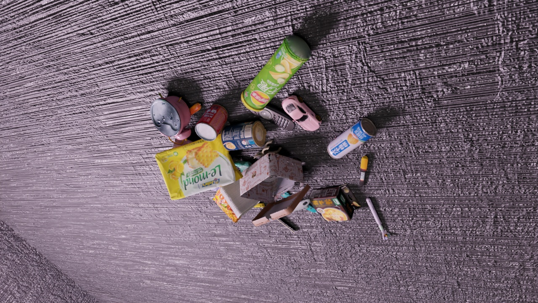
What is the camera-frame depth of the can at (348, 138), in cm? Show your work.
Edges: (328, 153), (374, 123)
Real size across the line of sight ≈ 14.2 cm
Apparent size = √((374 − 328)² + (153 − 123)²) = 55 px
Focal length ≈ 390 px
Distance from the camera = focal length × real size ÷ apparent size = 390 × 14.2 ÷ 55 = 100.7 cm
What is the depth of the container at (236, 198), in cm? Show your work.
Edges: (226, 185), (246, 211)
Real size across the line of sight ≈ 11.0 cm
Apparent size = √((246 − 226)² + (211 − 185)²) = 33 px
Distance from the camera = focal length × real size ÷ apparent size = 390 × 11.0 ÷ 33 = 130.0 cm
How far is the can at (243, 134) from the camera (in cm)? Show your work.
Edges: (221, 139), (266, 133)
Real size across the line of sight ≈ 13.0 cm
Apparent size = √((266 − 221)² + (139 − 133)²) = 45 px
Distance from the camera = focal length × real size ÷ apparent size = 390 × 13.0 ÷ 45 = 112.7 cm
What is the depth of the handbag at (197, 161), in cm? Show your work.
Edges: (176, 175), (219, 156)
Real size across the line of sight ≈ 15.2 cm
Apparent size = √((219 − 176)² + (175 − 156)²) = 47 px
Distance from the camera = focal length × real size ÷ apparent size = 390 × 15.2 ÷ 47 = 126.1 cm
